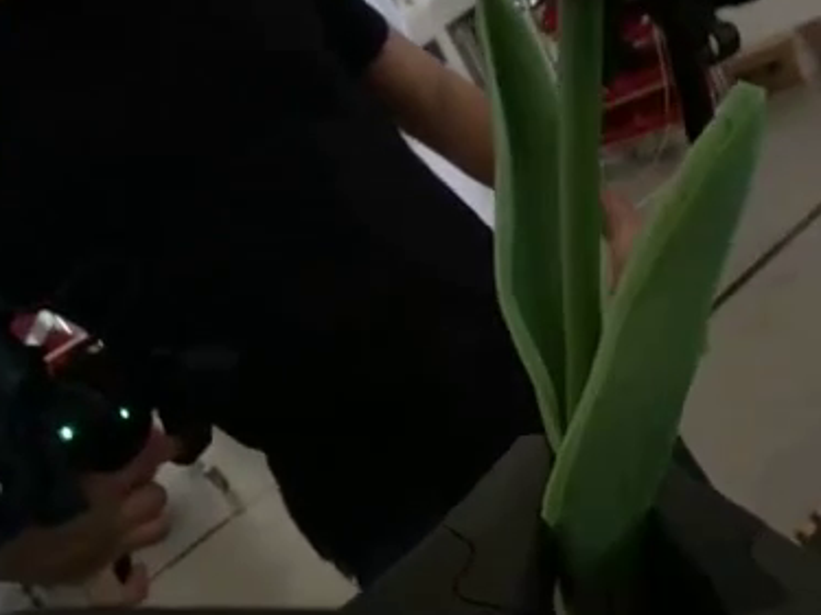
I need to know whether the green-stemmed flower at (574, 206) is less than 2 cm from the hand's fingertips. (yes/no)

No

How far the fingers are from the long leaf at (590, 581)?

Roughly 2.9 cm

